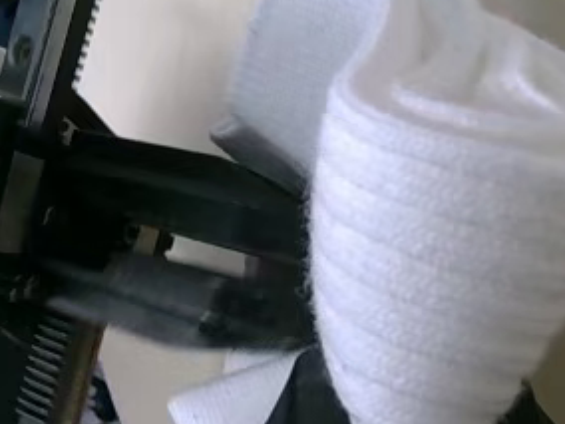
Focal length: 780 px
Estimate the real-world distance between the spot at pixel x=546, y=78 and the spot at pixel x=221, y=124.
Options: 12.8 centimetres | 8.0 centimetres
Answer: 8.0 centimetres
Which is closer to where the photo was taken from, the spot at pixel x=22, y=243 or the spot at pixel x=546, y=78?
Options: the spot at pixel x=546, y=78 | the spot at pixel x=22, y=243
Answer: the spot at pixel x=546, y=78
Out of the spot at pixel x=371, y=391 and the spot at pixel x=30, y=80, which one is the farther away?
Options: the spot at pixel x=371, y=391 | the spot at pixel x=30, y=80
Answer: the spot at pixel x=30, y=80
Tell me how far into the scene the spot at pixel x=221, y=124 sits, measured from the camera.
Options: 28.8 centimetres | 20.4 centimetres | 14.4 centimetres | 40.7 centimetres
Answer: 14.4 centimetres
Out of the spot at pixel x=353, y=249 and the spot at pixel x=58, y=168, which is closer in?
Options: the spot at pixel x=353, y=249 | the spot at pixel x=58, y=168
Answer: the spot at pixel x=353, y=249
